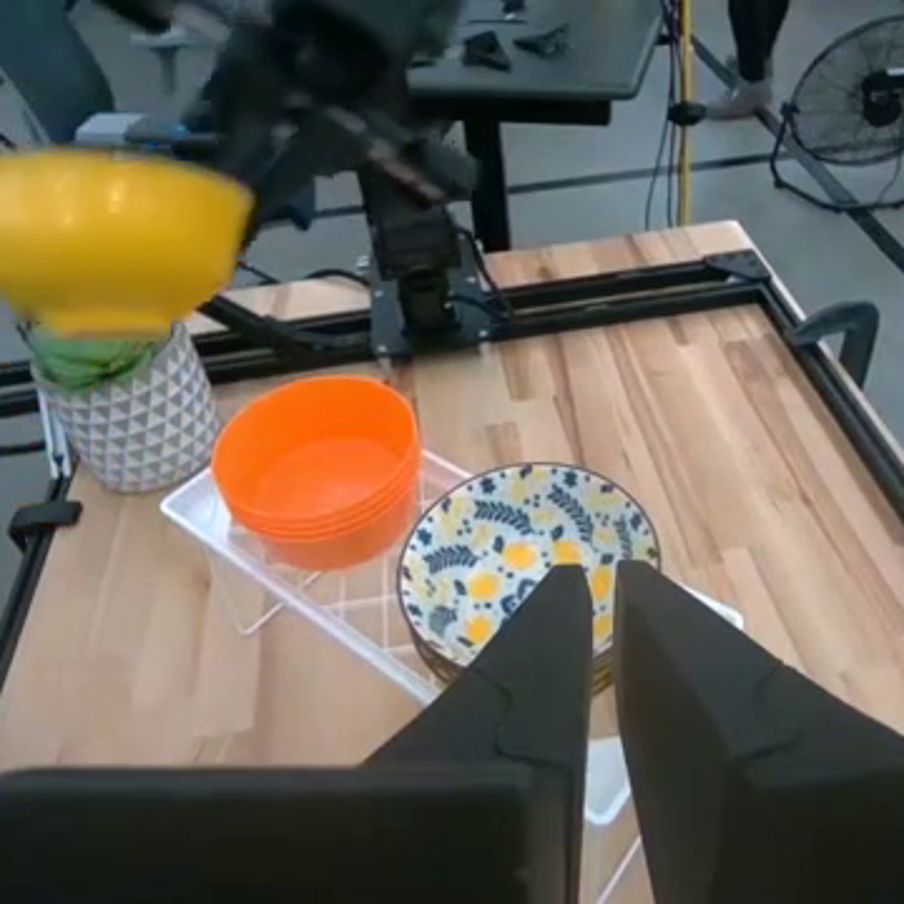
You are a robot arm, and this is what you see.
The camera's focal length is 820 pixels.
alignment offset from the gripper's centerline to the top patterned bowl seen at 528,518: Left 0.009 m / down 0.127 m.
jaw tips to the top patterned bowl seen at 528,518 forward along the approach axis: 0.298 m.
